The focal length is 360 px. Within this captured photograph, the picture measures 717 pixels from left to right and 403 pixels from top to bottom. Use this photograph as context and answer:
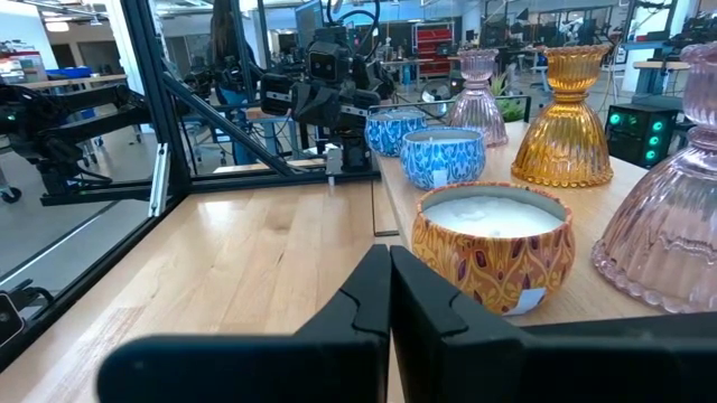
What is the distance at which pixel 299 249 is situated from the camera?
49.8 cm

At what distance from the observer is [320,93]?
0.54 meters

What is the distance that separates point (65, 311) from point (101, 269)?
0.262ft

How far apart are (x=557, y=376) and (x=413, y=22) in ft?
14.15

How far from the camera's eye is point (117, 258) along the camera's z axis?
0.52 m

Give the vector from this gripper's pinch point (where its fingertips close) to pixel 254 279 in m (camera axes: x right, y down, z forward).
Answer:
(-0.134, 0.076, 0.330)

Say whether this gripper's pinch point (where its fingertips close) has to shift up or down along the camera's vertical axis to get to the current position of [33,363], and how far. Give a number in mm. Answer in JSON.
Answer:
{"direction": "down", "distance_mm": 132}

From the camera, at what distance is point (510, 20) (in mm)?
3892

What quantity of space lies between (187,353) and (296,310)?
36.3 cm

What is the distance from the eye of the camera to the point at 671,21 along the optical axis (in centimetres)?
343.6

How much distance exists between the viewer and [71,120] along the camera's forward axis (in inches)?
28.74

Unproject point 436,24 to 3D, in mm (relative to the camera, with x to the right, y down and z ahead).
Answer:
(840, -1881, 3863)

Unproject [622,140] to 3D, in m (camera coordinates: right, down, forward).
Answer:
(2.391, -0.544, 3.261)

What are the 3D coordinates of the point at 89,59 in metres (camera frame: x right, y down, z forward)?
(-3.325, -1.746, 4.474)

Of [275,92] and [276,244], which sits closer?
[276,244]

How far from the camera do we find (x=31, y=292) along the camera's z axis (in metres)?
0.39

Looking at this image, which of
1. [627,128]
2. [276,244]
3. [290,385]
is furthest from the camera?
[627,128]

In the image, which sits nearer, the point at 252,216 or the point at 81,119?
the point at 252,216

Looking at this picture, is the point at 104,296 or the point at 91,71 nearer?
the point at 104,296

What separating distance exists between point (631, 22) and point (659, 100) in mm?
1017

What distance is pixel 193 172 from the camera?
779mm

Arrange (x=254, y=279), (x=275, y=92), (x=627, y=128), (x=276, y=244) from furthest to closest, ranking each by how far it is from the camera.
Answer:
(x=627, y=128) > (x=275, y=92) > (x=276, y=244) > (x=254, y=279)

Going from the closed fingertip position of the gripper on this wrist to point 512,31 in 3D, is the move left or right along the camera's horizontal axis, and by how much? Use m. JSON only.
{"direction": "right", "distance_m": 1.669}

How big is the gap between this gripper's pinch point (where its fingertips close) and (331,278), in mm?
332

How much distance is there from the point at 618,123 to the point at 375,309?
407.9 centimetres

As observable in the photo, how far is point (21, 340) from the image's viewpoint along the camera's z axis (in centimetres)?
35.5

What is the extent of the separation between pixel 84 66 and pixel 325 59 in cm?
530.4
